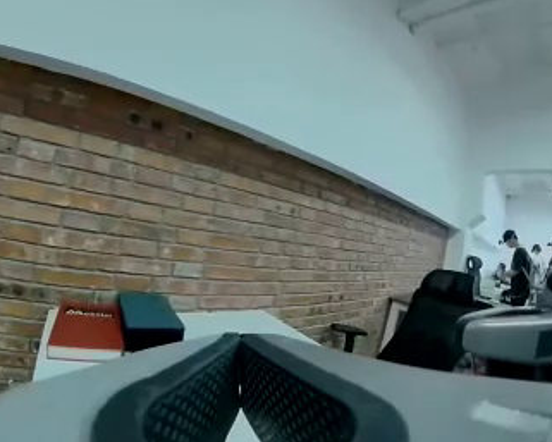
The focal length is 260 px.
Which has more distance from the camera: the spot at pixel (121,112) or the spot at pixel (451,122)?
The spot at pixel (451,122).

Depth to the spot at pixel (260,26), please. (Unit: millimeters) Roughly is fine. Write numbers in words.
Eight hundred eighteen millimetres.

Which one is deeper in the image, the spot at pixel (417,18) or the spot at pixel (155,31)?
The spot at pixel (417,18).

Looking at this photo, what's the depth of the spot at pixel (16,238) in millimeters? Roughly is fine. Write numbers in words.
Five hundred twelve millimetres.

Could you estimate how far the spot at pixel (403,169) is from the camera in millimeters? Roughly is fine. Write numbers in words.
One thousand five hundred sixty-one millimetres.

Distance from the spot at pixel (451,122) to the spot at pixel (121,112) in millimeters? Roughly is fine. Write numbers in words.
Two thousand eight hundred forty-two millimetres.

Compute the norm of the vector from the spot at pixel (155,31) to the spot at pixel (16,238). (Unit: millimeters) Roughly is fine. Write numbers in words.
Seven hundred twenty-five millimetres.

